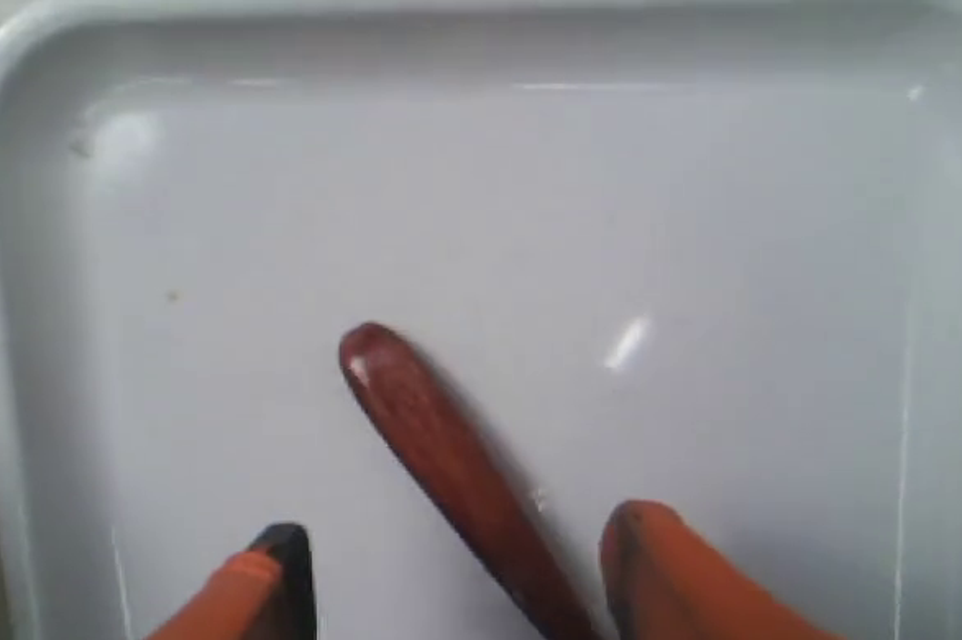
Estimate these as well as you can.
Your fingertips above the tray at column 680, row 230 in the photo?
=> No.
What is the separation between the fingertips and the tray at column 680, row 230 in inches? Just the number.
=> 3.0
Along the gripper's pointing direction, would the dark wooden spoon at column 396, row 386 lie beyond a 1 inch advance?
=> Yes.
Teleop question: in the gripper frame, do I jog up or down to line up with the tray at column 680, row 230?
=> up
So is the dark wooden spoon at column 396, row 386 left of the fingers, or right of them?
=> left
